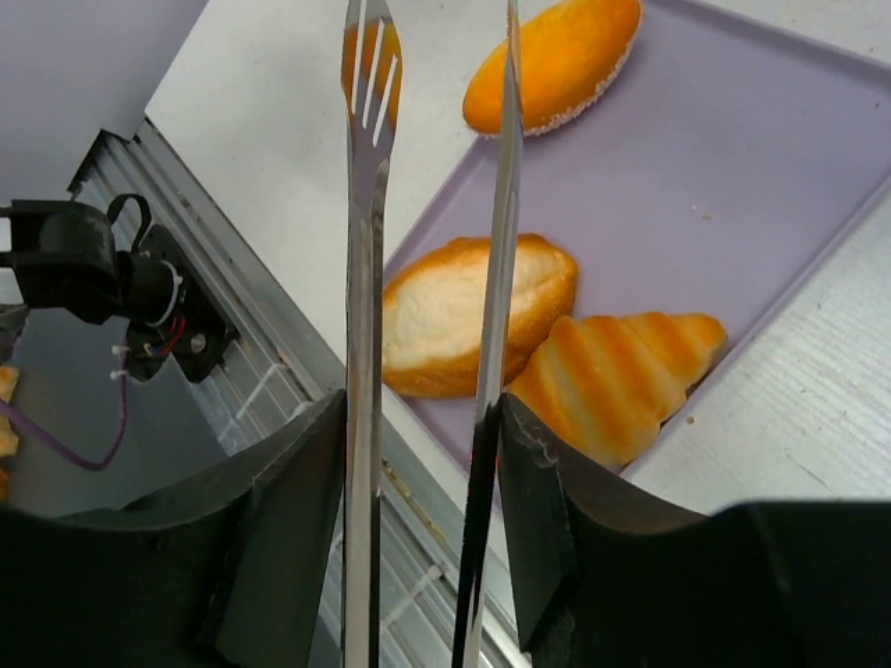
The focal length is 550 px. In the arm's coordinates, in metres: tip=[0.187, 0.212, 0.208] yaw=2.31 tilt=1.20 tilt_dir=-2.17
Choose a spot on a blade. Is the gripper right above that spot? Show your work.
Blade: pixel (496, 326)
Going straight down, the gripper lands at: (422, 402)
Offset right in the picture ≈ 0.021 m
Offset up in the picture ≈ 0.020 m
Picture right, in the arm's axes = (cos(yaw), sin(yaw)) = (cos(2.31), sin(2.31)) = (-0.674, 0.739)
Picture up, in the arm's axes = (-sin(yaw), cos(yaw)) = (-0.739, -0.674)
Move = offset right × picture right + offset up × picture up = 0.021 × (-0.674, 0.739) + 0.020 × (-0.739, -0.674) = (-0.029, 0.002) m
New position = tip + move = (0.187, 0.212) + (-0.029, 0.002) = (0.158, 0.214) m
Length of the move = √((-0.029)² + 0.002²) = 0.029 m
Lined up (within 0.02 m)? 0.029 ≥ 0.02, so no
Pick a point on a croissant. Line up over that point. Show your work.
Croissant: pixel (607, 376)
Going straight down, the gripper lands at: (422, 402)
Offset right in the picture ≈ 0.016 m
Offset up in the picture ≈ 0.030 m
Picture right, in the arm's axes = (cos(yaw), sin(yaw)) = (cos(2.31), sin(2.31)) = (-0.674, 0.739)
Picture up, in the arm's axes = (-sin(yaw), cos(yaw)) = (-0.739, -0.674)
Move = offset right × picture right + offset up × picture up = 0.016 × (-0.674, 0.739) + 0.030 × (-0.739, -0.674) = (-0.033, -0.008) m
New position = tip + move = (0.187, 0.212) + (-0.033, -0.008) = (0.154, 0.204) m
Length of the move = √((-0.033)² + (-0.008)²) = 0.034 m
Lined up before moving (within 0.02 m)? 0.034 ≥ 0.02, so no
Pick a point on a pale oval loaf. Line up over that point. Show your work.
Pale oval loaf: pixel (435, 299)
Going straight down, the gripper lands at: (422, 402)
Offset right in the picture ≈ -0.074 m, after correcting for the viewing angle (in raw pixels, the point is right of the landing spot)
Offset up in the picture ≈ 0.080 m
Picture right, in the arm's axes = (cos(yaw), sin(yaw)) = (cos(2.31), sin(2.31)) = (-0.674, 0.739)
Picture up, in the arm's axes = (-sin(yaw), cos(yaw)) = (-0.739, -0.674)
Move = offset right × picture right + offset up × picture up = -0.074 × (-0.674, 0.739) + 0.080 × (-0.739, -0.674) = (-0.009, -0.109) m
New position = tip + move = (0.187, 0.212) + (-0.009, -0.109) = (0.178, 0.103) m
Length of the move = √((-0.009)² + (-0.109)²) = 0.109 m
Lined up before moving (within 0.02 m)? 0.109 ≥ 0.02, so no
